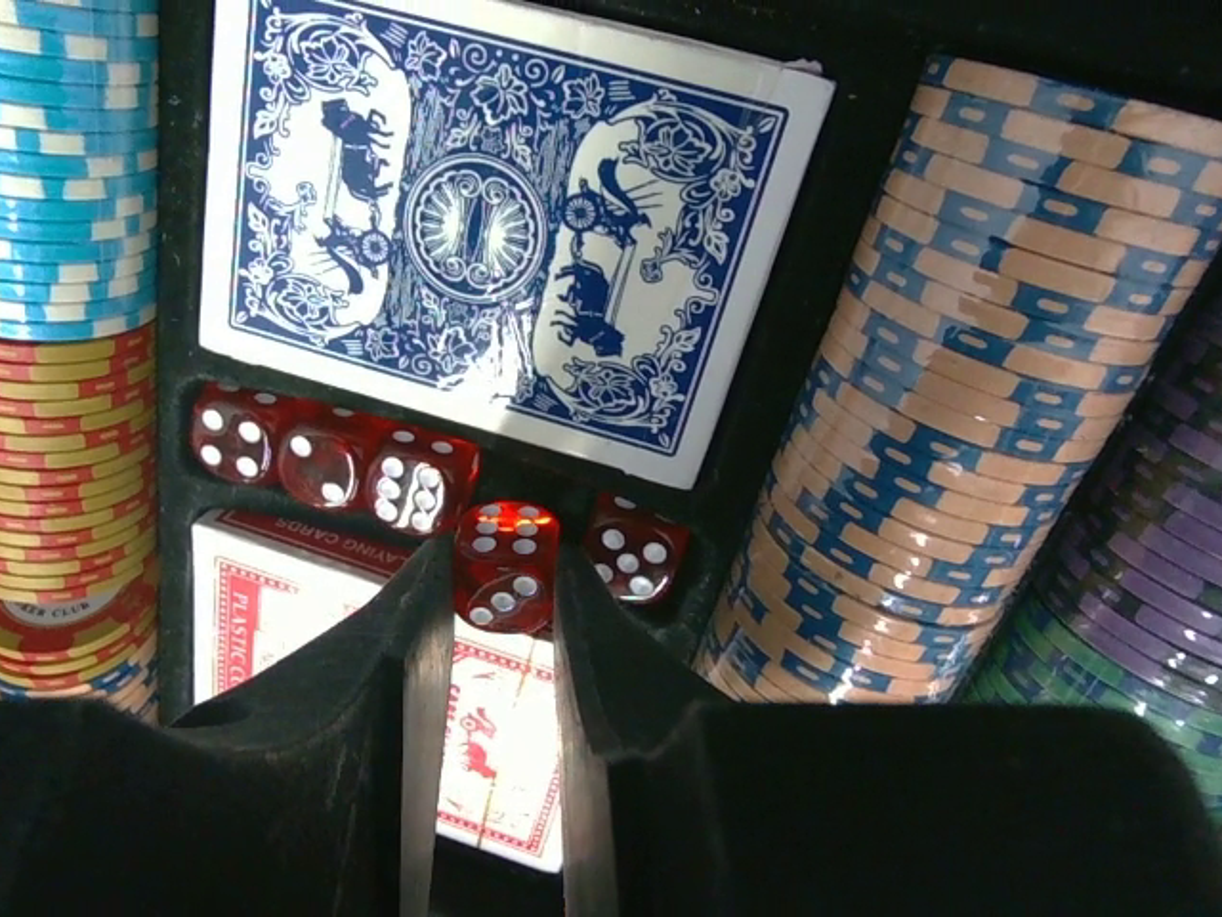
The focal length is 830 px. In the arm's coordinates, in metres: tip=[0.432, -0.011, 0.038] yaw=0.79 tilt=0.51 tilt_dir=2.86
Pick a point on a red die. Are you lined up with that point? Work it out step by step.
Red die: at (506, 543)
Where the gripper would land: (504, 558)
Error right in the image ≈ 0.002 m
Error up in the image ≈ 0.006 m
Image right, in the arm's axes = (cos(yaw), sin(yaw)) = (cos(0.79), sin(0.79)) = (0.704, 0.710)
Image up, in the arm's axes = (-sin(yaw), cos(yaw)) = (-0.710, 0.704)
Move = error right * image right + error up * image up = 0.002 * (0.704, 0.710) + 0.006 * (-0.710, 0.704) = (-0.003, 0.006) m
New position = tip + move = (0.432, -0.011) + (-0.003, 0.006) = (0.429, -0.005) m
Distance to move = sqrt((-0.003)^2 + 0.006^2) = 0.007 m
Lined up (within 0.02 m)? 0.007 < 0.02, so yes
